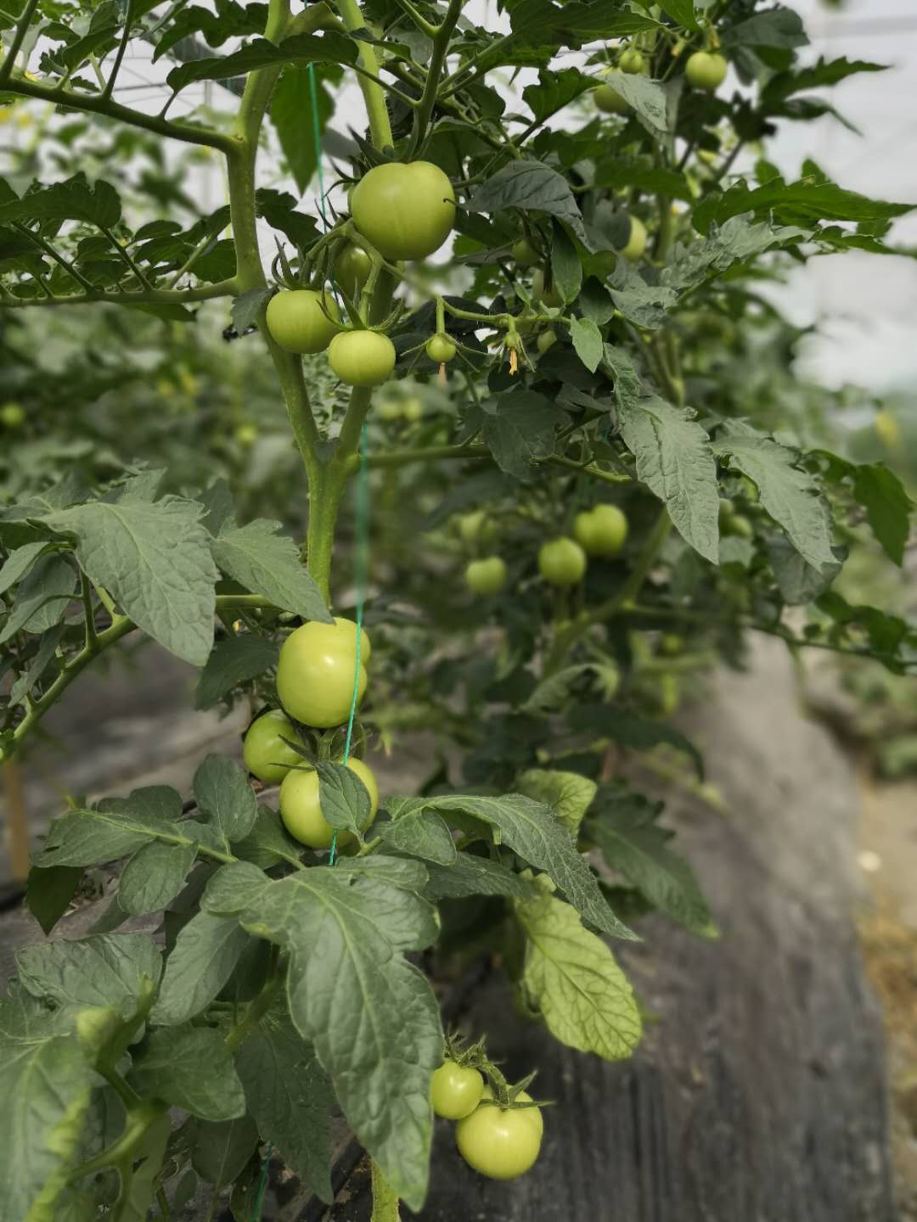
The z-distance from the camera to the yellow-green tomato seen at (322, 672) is 832 mm.
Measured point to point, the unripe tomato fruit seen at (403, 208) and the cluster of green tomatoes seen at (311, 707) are 290 mm apart.
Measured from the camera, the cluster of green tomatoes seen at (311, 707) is 841 mm away.
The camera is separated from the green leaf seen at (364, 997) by 689 mm.
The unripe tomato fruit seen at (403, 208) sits 786 mm from the camera.
